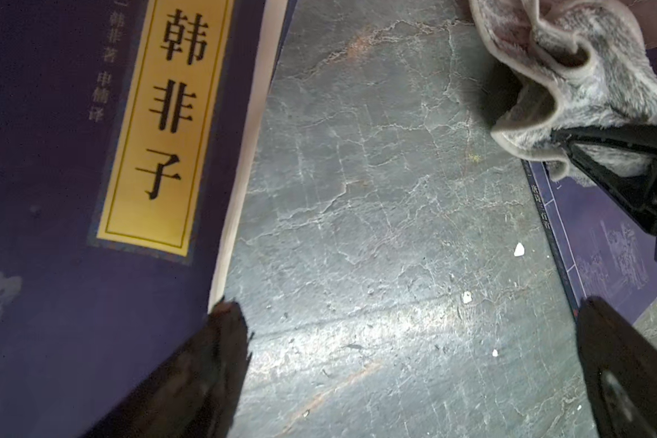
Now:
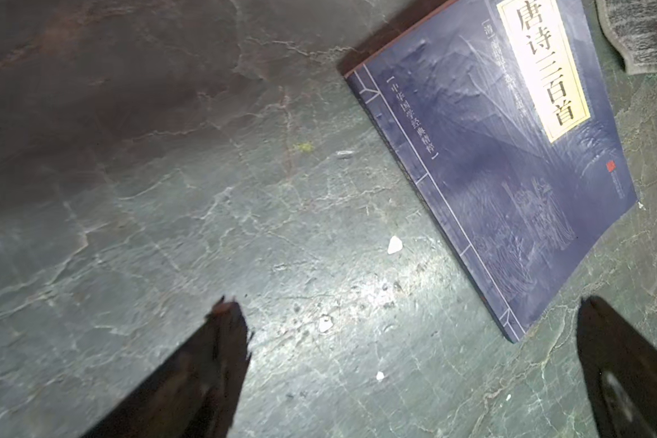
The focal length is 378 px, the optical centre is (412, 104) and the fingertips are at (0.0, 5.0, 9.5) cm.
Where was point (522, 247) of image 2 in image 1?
[608, 278]
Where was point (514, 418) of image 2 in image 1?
[581, 428]
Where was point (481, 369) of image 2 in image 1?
[563, 374]
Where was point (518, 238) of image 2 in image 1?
[606, 269]
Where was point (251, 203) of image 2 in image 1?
[438, 190]
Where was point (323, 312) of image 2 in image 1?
[467, 288]
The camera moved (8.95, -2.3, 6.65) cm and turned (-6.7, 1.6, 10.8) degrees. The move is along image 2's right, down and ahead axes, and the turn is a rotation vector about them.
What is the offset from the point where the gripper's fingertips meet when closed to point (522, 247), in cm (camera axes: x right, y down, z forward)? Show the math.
In image 1: (608, 278)
Lens distortion: small
With the camera's turn undone = (608, 278) rotated by (6.7, -1.6, -10.8) degrees = (611, 189)
Shift in x = 611 − 522 = 89 px
Pixels from centre = 611 − 412 = 199 px
Depth = (focal length × move right − pixels from centre × move ahead) / shift = (378 × 8.95 − 199 × 6.65) / 89 = (3383.1 − 1323.35) / 89 = 2059.75 / 89 = 23.1 cm
Right of the camera ≈ 6.7 cm
Down from the camera ≈ 8.2 cm
Offset = (right, down, depth) − fingertips = (6.7, 8.2, 23.1) − (0.0, 5.0, 9.5) = (6.7, 3.2, 13.6) cm
Is that point where the fingertips would close? no
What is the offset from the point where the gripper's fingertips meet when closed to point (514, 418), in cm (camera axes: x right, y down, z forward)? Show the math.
In image 1: (581, 428)
Lens distortion: small
With the camera's turn undone = (581, 428) rotated by (6.7, -1.6, -10.8) degrees = (604, 323)
Shift in y = 323 − 418 = -95 px
Pixels from centre = 323 − 104 = 219 px
Depth = (focal length × move down − pixels from centre × move ahead) / shift = (378 × (-2.3) − 219 × 6.65) / (-95) = (-869.4 − 1456.35) / (-95) = -2325.75 / (-95) = 24.5 cm
Right of the camera ≈ 6.7 cm
Down from the camera ≈ 19.1 cm
Offset = (right, down, depth) − fingertips = (6.7, 19.1, 24.5) − (0.0, 5.0, 9.5) = (6.7, 14.1, 15.0) cm
Is that point where the fingertips would close? no
